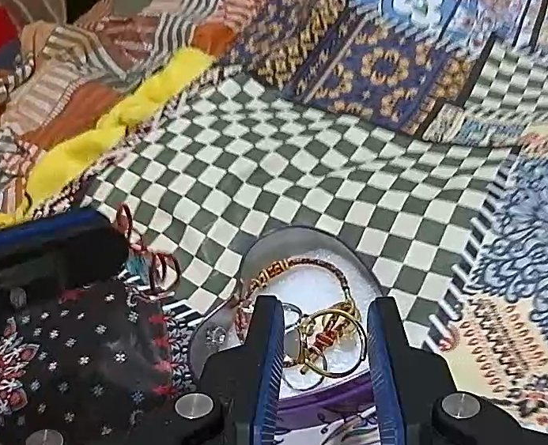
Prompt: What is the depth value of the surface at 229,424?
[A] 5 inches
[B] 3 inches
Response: B

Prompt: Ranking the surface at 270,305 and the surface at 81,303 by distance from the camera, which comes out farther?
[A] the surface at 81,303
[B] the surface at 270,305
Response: A

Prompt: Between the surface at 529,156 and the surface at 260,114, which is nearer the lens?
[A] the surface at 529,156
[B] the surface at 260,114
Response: A

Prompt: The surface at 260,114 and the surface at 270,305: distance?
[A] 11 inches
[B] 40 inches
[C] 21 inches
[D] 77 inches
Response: A

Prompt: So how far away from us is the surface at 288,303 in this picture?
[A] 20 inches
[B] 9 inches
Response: B

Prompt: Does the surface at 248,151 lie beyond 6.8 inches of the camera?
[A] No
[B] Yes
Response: B

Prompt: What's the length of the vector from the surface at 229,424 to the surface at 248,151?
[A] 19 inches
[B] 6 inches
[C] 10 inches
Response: C

